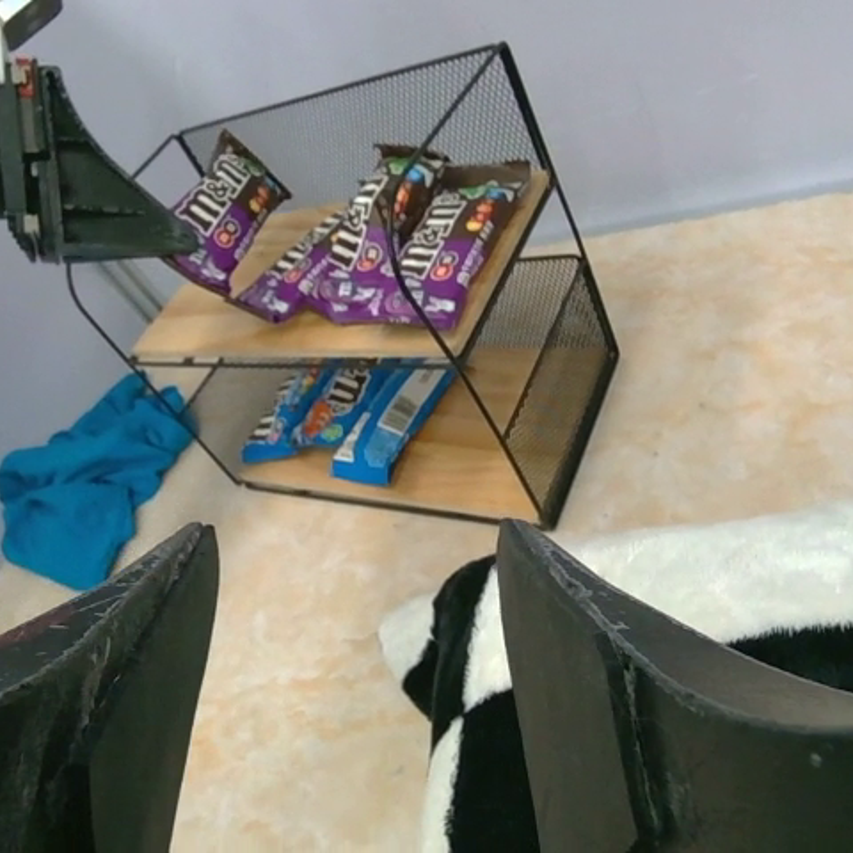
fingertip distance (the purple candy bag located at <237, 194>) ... 0.41 m.
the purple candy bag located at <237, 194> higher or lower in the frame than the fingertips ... Higher.
